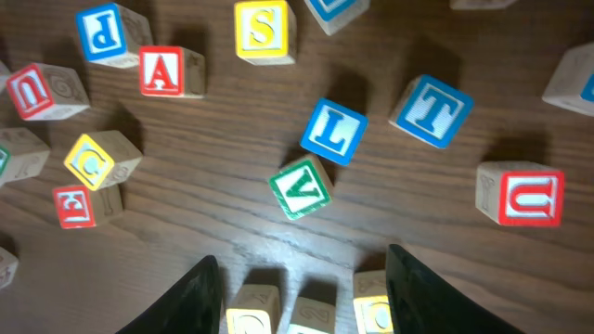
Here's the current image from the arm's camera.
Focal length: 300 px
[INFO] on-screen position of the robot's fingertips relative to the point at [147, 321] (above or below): above
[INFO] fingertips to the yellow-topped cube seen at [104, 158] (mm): 168
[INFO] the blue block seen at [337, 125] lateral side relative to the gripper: right
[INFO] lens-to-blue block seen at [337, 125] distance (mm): 169
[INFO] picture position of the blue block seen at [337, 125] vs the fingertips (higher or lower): higher
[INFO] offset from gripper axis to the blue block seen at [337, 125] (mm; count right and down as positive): [24, -21]
